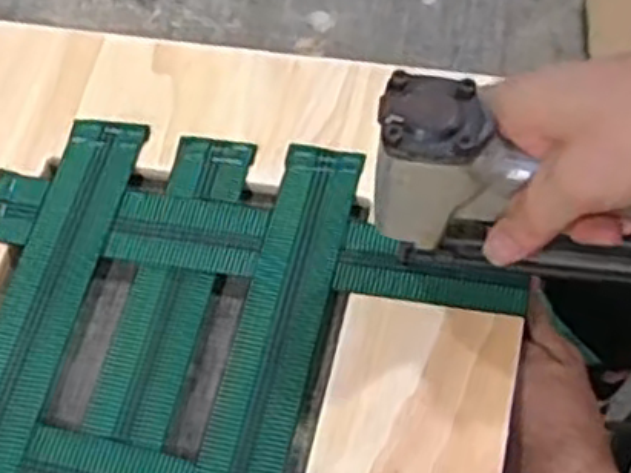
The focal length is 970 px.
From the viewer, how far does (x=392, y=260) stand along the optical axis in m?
0.555

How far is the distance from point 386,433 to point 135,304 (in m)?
0.163

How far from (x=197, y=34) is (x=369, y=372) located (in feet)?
0.887

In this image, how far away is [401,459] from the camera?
0.499 metres

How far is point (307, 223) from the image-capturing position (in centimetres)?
57.3

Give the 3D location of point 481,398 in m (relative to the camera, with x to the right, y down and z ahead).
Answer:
(0.088, 0.086, 0.512)

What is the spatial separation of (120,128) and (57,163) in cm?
4.4

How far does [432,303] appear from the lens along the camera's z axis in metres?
0.542

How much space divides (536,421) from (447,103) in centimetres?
21.3

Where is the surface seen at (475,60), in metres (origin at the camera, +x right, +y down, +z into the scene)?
(0.106, -0.117, 0.638)

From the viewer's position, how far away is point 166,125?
617 mm

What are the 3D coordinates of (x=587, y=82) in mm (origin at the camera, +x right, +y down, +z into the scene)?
(121, -69, 426)

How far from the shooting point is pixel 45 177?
614mm

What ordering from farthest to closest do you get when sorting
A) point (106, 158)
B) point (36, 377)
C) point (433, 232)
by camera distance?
point (106, 158)
point (36, 377)
point (433, 232)

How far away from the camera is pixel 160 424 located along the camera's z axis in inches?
21.18

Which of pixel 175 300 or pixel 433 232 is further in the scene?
pixel 175 300

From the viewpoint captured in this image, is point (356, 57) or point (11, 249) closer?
point (11, 249)

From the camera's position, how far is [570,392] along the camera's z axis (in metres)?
0.548

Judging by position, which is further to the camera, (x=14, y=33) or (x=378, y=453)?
(x=14, y=33)

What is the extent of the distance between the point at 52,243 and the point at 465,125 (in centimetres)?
27.9

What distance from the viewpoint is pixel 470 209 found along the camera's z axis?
1.586 feet

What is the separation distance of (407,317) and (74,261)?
198 mm

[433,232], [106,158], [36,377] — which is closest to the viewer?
[433,232]
